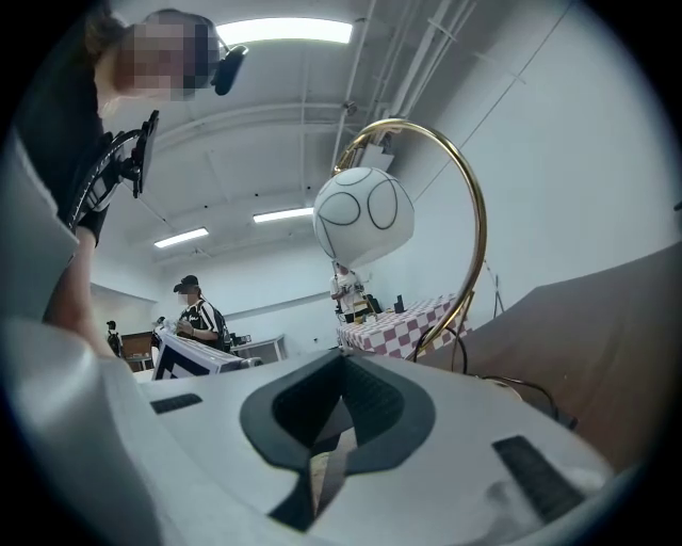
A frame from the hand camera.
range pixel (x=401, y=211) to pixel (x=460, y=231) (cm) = 197.8
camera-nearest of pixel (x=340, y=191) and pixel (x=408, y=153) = pixel (x=340, y=191)
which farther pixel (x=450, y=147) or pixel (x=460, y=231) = pixel (x=460, y=231)
